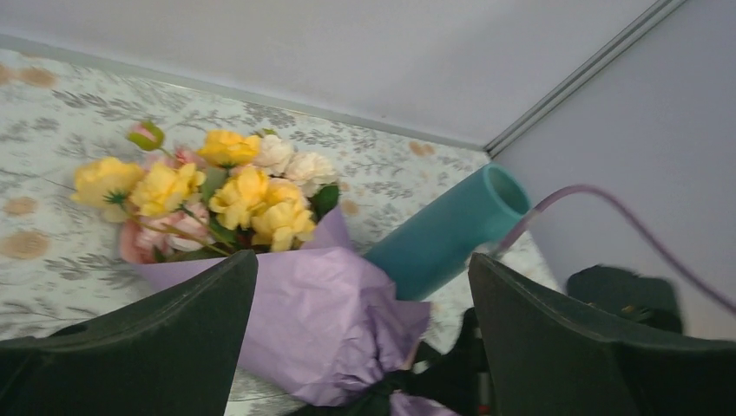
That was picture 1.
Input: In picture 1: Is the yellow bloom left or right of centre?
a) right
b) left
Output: b
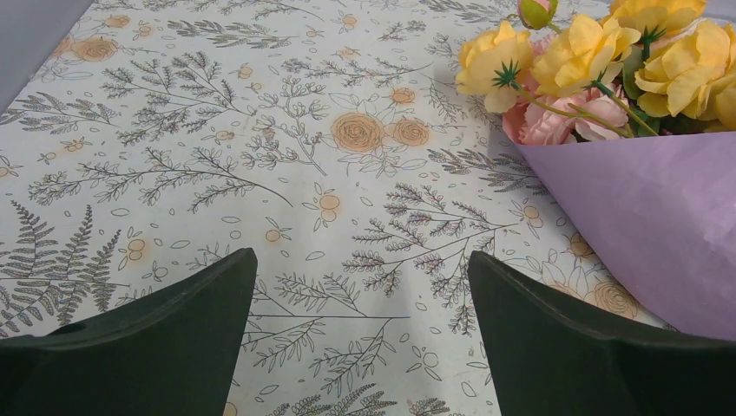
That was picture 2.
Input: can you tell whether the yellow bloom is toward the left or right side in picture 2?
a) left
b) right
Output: b
